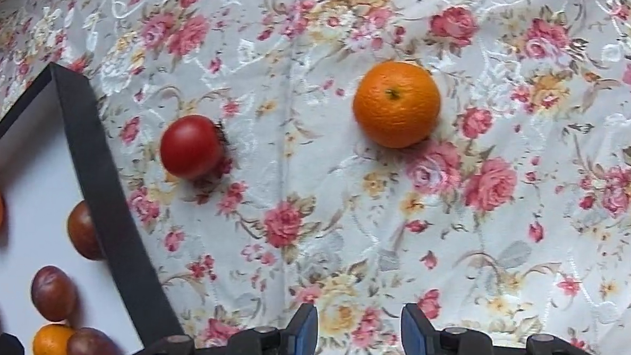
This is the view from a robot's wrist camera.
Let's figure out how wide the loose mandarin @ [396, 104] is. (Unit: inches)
around 1.5 in
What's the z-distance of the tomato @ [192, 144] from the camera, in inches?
around 7.1 in
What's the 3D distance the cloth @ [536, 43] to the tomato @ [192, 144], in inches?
around 7.3 in
